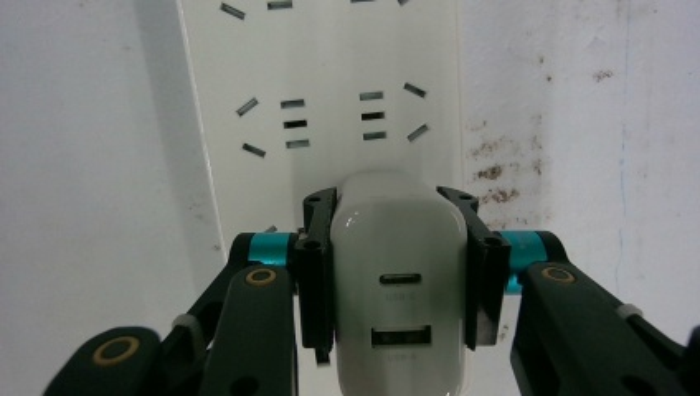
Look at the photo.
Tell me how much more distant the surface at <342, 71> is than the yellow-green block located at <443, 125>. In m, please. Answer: Not found
